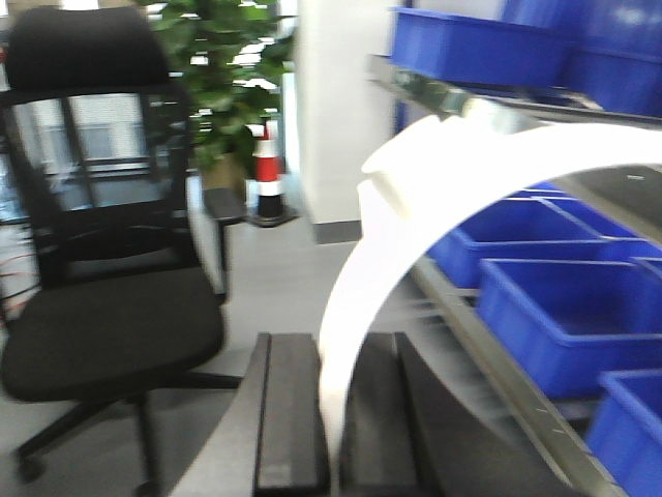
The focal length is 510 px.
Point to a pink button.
pink button not found
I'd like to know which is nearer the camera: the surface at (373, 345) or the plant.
the surface at (373, 345)
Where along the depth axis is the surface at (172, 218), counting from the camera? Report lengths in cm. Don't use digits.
one hundred forty-seven centimetres
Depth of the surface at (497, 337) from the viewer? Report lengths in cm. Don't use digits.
one hundred twenty-seven centimetres
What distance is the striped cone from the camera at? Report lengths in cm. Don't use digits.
two hundred fifty-four centimetres
